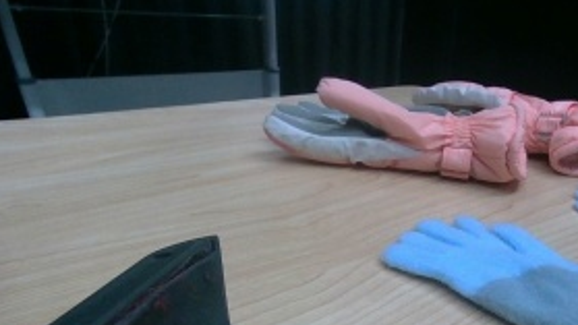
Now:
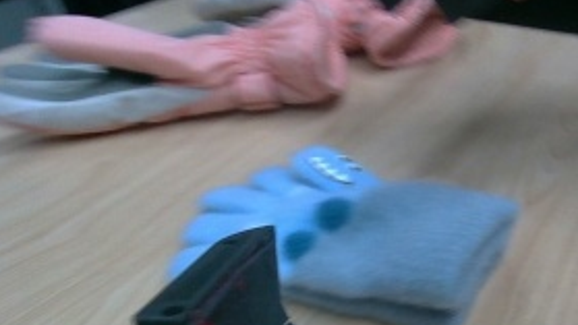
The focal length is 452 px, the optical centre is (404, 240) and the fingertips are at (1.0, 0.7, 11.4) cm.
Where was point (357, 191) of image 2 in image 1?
[543, 260]
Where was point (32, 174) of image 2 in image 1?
[280, 178]
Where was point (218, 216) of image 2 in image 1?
[429, 238]
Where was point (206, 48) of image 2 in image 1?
[430, 122]
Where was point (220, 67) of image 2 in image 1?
[436, 137]
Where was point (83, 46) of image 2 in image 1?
[347, 101]
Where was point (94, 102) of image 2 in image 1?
[336, 140]
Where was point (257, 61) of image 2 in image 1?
[466, 139]
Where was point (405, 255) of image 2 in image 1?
[571, 318]
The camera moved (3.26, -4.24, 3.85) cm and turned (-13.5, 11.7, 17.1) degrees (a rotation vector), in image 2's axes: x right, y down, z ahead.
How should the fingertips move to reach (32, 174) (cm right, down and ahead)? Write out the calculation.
In image 1: (280, 178)
Lens distortion: small
Corrected for the turn = (280, 178) rotated by (13.5, -11.7, -17.1) degrees = (132, 116)
Parallax in x = 132 - 32 = 100 px
Pixels from centre = 132 - 404 = -272 px
Depth = (focal length × move right - pixels from centre × move ahead) / parallax = (452 × 3.26 - (-272) × 3.85) / 100 = (1473.52 - (-1047.2)) / 100 = 2520.72 / 100 = 25.2 cm
Right of the camera ≈ -21.0 cm
Down from the camera ≈ -3.7 cm
Offset = (right, down, depth) - fingertips = (-21.0, -3.7, 25.2) - (1.0, 0.7, 11.4) = (-22.0, -4.4, 13.8) cm
Is that point where the fingertips would close? no
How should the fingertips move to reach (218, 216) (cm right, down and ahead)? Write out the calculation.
In image 1: (429, 238)
Lens distortion: small
Corrected for the turn = (429, 238) rotated by (13.5, -11.7, -17.1) degrees = (318, 137)
Parallax in x = 318 - 218 = 100 px
Pixels from centre = 318 - 404 = -86 px
Depth = (focal length × move right - pixels from centre × move ahead) / parallax = (452 × 3.26 - (-86) × 3.85) / 100 = (1473.52 - (-331.1)) / 100 = 1804.62 / 100 = 18.0 cm
Right of the camera = (x - centre x) × depth / focal length = (218 - 404) × 18.0 / 452 = -7.4 cm
Down from the camera = (y - centre y) × depth / focal length = (216 - 240) × 18.0 / 452 = -1.0 cm
Offset = (right, down, depth) - fingertips = (-7.4, -1.0, 18.0) - (1.0, 0.7, 11.4) = (-8.4, -1.7, 6.6) cm
Is that point where the fingertips would close? no
